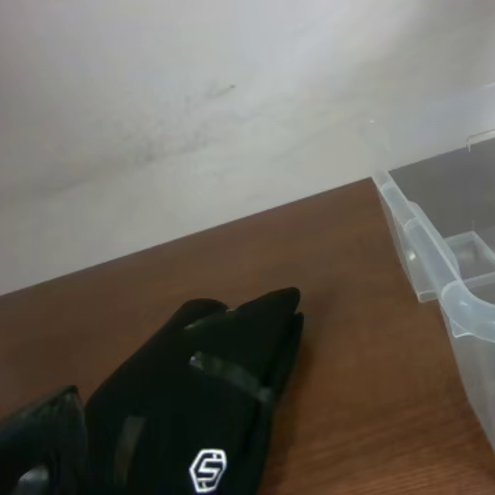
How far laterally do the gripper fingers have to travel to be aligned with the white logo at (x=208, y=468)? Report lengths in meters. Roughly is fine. left: 0.05
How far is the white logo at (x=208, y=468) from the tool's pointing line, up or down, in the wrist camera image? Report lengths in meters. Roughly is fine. down: 0.15
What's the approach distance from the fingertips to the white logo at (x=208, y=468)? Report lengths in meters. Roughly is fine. 0.10
